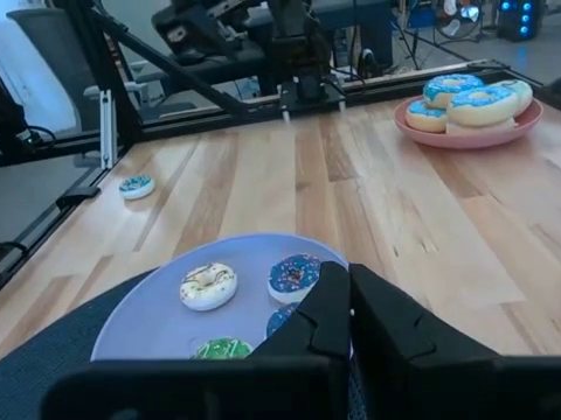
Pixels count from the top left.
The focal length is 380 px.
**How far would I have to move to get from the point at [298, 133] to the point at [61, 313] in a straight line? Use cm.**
Approx. 42.6 cm

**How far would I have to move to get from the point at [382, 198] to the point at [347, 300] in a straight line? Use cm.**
Approx. 35.5 cm

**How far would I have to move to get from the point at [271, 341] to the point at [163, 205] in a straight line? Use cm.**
Approx. 47.3 cm

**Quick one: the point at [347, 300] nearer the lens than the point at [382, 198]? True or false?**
True

